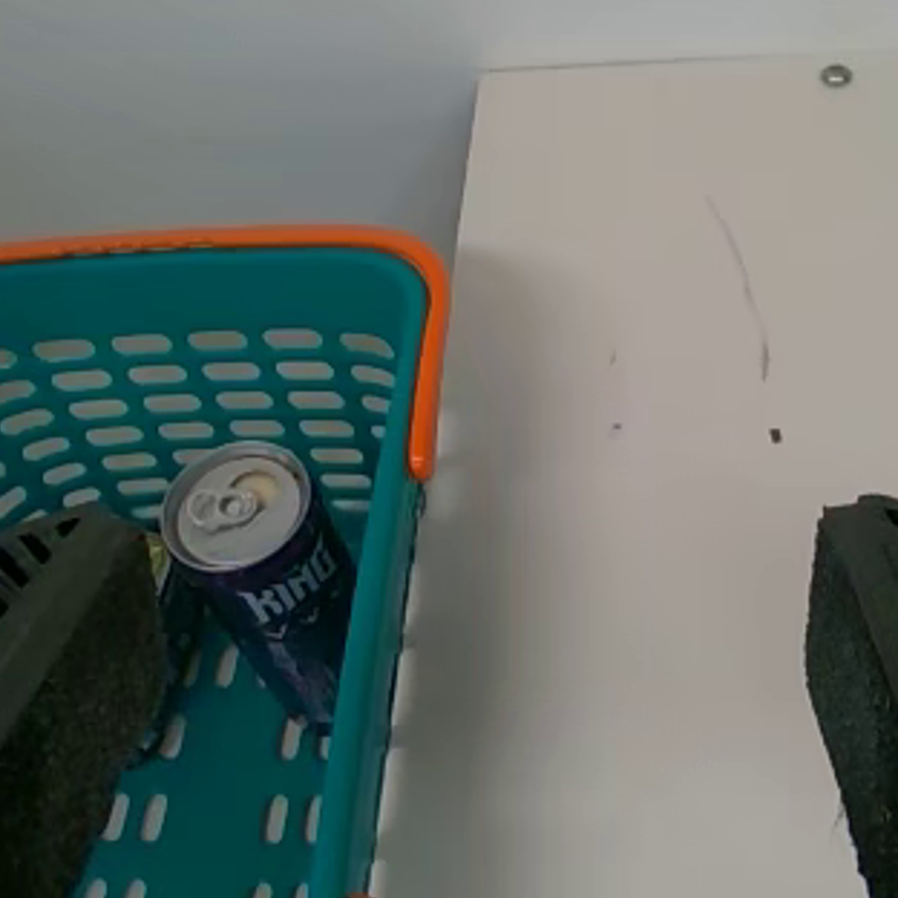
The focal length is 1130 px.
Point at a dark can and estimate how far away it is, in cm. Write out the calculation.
Location: (248, 528)
Edges: (221, 623), (338, 538)
Span in pixels = sqrt((338 - 221)^2 + (623 - 538)^2) = 145 px
Actual span ≈ 5.2 cm
Distance = focal length * actual span / span in pixels = 1130 * 5.2 / 145 = 40.5 cm
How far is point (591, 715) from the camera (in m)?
0.35
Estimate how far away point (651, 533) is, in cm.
39.2
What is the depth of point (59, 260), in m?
0.46
